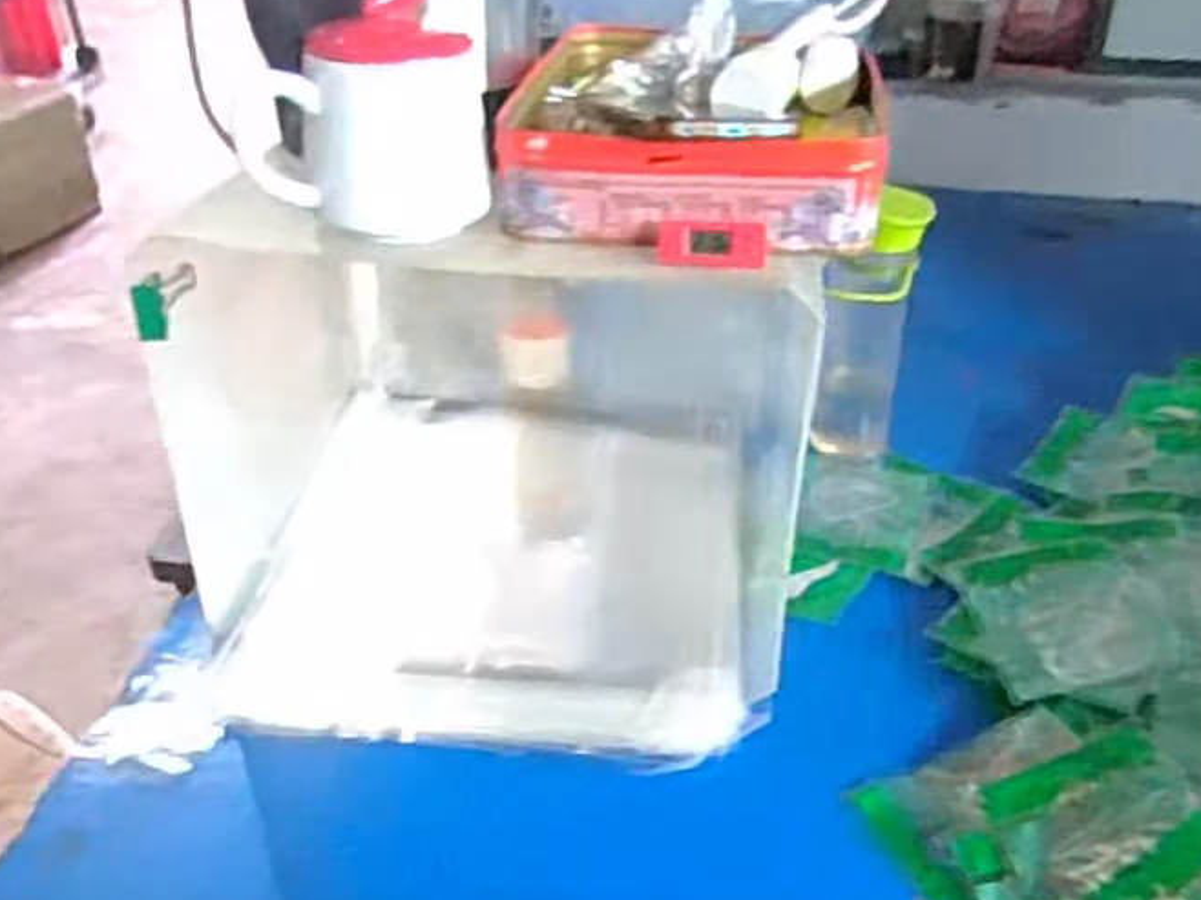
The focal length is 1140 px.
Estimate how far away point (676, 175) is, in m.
0.618
